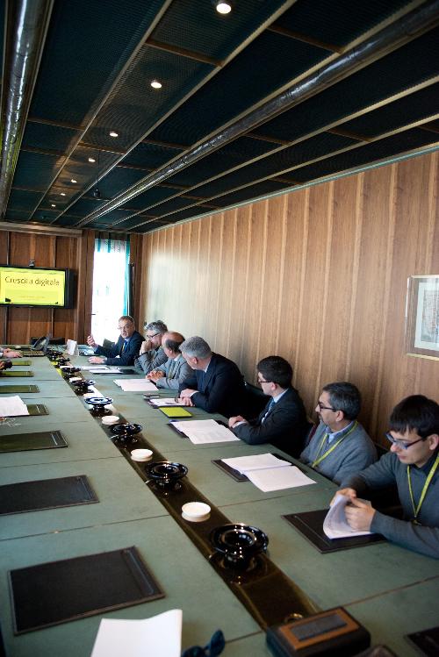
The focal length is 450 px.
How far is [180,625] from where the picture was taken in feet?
3.65

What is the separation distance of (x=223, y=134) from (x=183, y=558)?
2.57m

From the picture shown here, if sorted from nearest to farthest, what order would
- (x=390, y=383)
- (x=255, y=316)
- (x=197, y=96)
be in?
1. (x=197, y=96)
2. (x=390, y=383)
3. (x=255, y=316)

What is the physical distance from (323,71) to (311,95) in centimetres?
17

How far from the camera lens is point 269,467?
2.29 meters

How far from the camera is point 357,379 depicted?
3504mm

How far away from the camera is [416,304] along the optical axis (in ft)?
9.85

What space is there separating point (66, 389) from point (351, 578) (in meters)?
3.07

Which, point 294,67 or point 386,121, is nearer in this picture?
point 294,67

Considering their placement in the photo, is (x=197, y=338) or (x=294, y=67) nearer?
(x=294, y=67)

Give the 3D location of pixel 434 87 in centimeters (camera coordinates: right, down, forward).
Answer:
(105, -118, 218)

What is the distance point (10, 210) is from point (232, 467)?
624 centimetres

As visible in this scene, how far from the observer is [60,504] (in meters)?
1.77

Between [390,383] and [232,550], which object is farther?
[390,383]

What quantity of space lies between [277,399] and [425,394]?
96 cm

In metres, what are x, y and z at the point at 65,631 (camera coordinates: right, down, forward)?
(-0.38, 0.75, 1.11)

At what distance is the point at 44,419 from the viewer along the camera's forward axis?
2928 mm

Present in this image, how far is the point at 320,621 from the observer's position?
1.07 m

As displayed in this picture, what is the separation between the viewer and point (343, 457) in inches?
94.1

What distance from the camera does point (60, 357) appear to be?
5562 millimetres

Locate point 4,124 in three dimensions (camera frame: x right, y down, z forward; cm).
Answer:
(-153, -145, 320)

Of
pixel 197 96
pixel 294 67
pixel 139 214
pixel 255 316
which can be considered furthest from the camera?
pixel 139 214

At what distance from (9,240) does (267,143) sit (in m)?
6.56
